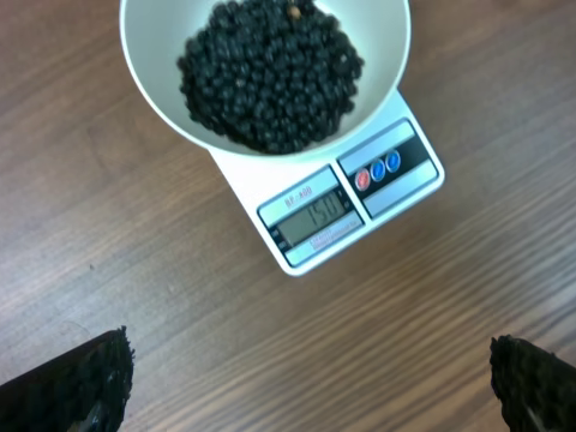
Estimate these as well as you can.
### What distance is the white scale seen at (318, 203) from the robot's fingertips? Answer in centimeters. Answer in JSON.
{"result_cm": 21.3}

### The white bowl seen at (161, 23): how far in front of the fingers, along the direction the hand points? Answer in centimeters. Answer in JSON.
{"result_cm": 21.0}

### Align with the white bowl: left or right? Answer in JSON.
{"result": "left"}

